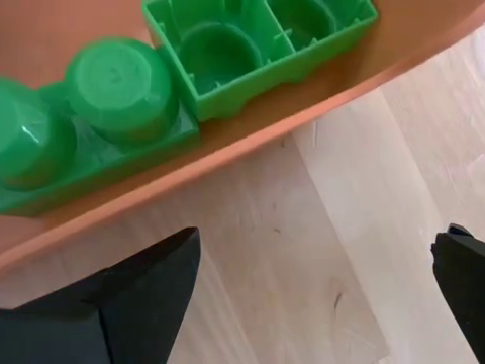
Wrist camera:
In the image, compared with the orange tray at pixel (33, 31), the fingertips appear lower.
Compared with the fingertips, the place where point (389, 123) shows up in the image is higher.
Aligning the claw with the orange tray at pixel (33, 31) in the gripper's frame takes 10.0 centimetres to the left and 6.6 centimetres up.
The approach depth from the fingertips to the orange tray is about 3.3 centimetres.
